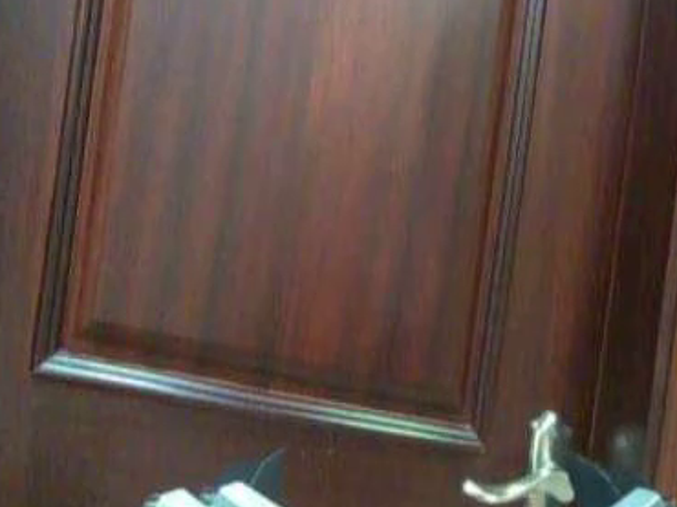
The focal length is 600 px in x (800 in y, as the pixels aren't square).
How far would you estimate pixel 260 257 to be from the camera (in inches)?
23.17

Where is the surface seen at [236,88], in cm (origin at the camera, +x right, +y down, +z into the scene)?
(-9.5, -11.9, 58.6)

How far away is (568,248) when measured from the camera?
60.6 cm

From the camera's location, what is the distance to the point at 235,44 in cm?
58.5

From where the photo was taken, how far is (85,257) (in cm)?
57.5

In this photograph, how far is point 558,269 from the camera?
0.606m

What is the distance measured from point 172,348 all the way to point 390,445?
0.224m

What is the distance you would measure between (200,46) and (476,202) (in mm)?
294

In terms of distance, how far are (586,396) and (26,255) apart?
0.559 meters

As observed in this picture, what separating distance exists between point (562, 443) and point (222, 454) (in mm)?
344

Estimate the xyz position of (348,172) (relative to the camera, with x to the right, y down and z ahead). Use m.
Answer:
(0.012, -0.060, 0.594)

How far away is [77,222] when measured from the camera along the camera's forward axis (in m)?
0.574

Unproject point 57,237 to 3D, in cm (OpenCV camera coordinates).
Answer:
(-25.5, -1.1, 57.2)

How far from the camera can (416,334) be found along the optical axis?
599mm

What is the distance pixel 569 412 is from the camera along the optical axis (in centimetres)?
60.6

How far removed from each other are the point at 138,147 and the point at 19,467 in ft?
0.807

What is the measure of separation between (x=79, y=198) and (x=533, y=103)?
0.450m

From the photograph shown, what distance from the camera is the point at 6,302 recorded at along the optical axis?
56.8cm
